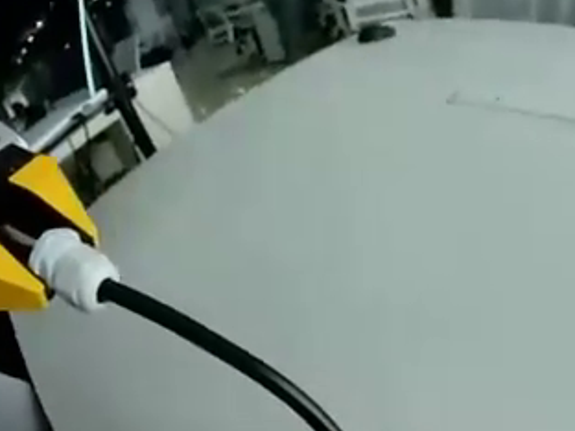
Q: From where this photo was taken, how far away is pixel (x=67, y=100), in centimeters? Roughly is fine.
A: The range from the camera to pixel (x=67, y=100) is 69 cm.
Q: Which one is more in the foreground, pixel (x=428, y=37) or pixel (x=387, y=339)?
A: Pixel (x=428, y=37) and pixel (x=387, y=339) differ in depth, and the closer of them is pixel (x=387, y=339).
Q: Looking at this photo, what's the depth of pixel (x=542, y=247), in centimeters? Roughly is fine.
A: From where the picture was taken, pixel (x=542, y=247) is about 24 cm away.
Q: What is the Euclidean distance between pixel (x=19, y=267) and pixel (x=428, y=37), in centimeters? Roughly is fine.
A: In the real scene, pixel (x=19, y=267) and pixel (x=428, y=37) are separated by 92 cm, point to point.
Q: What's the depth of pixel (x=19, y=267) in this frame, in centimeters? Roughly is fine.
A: The picture puts pixel (x=19, y=267) at a depth of 11 cm.
